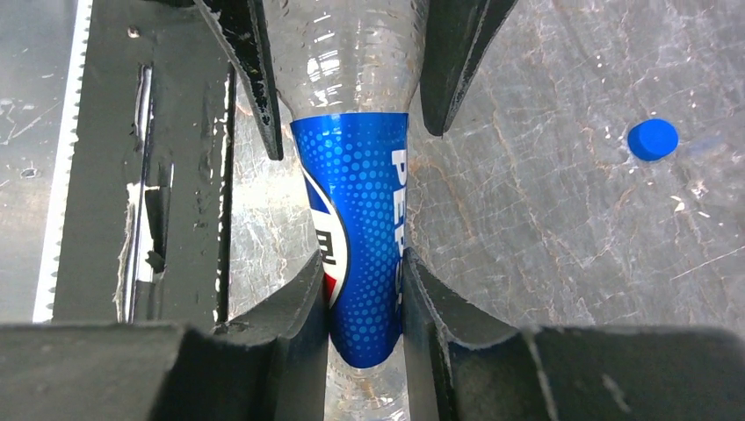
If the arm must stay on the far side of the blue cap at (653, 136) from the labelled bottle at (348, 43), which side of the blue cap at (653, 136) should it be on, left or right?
Right

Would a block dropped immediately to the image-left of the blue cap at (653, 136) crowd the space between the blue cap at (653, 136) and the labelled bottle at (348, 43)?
Yes

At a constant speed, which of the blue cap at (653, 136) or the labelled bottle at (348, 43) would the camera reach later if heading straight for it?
The blue cap

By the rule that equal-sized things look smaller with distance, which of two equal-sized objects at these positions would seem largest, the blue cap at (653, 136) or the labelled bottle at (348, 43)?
The labelled bottle

